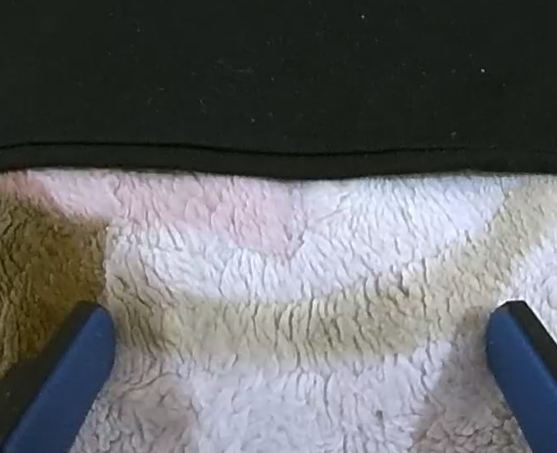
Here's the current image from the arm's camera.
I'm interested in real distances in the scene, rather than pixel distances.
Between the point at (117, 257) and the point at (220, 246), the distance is 2.6 cm.
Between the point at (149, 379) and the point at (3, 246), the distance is 5.4 cm.
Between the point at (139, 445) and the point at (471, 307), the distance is 8.2 cm.
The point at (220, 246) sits 12.4 cm from the camera.
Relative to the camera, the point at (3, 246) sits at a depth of 12.3 cm.
